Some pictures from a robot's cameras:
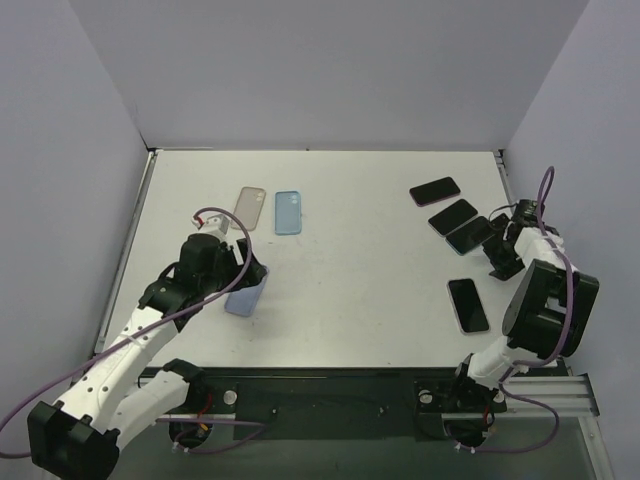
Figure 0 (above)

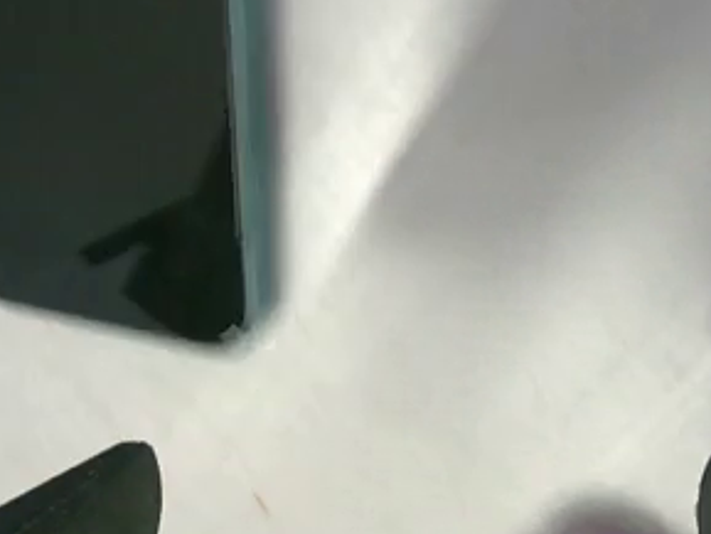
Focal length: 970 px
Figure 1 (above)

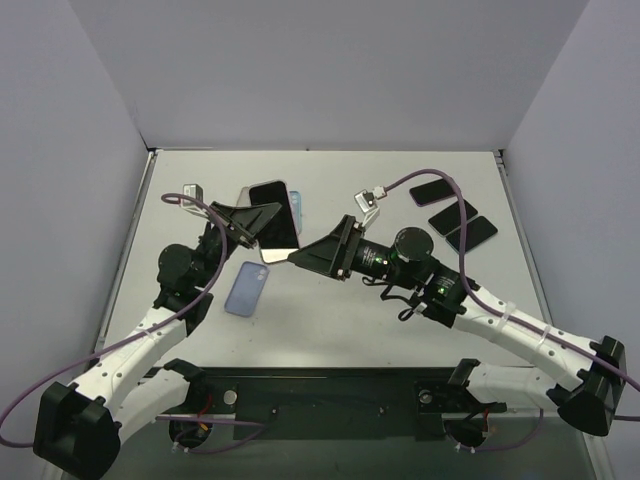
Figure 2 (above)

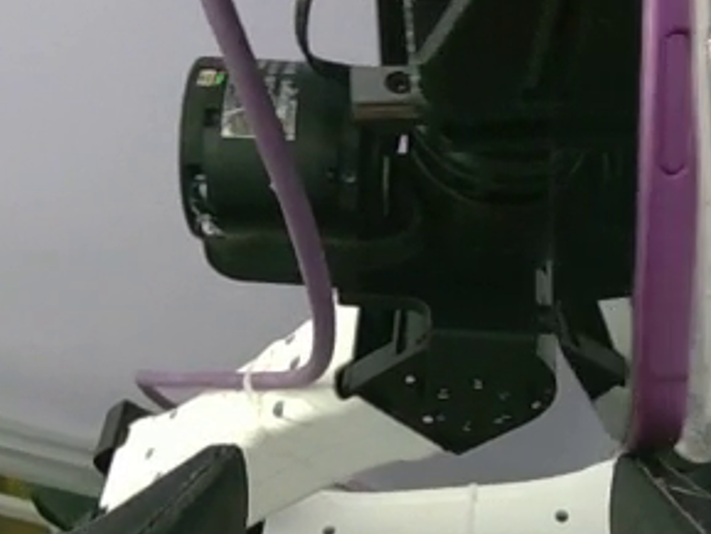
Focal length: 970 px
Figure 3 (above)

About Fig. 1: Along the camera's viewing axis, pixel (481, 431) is nineteen centimetres out.
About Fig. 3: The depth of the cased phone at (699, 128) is twelve centimetres.
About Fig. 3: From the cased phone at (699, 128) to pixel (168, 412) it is thirty-six centimetres.
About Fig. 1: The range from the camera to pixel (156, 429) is twenty-two centimetres.
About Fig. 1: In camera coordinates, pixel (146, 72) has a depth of seventeen centimetres.
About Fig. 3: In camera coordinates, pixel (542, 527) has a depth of forty-five centimetres.
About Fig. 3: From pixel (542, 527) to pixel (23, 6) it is forty-three centimetres.
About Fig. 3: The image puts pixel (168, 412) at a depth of forty-four centimetres.
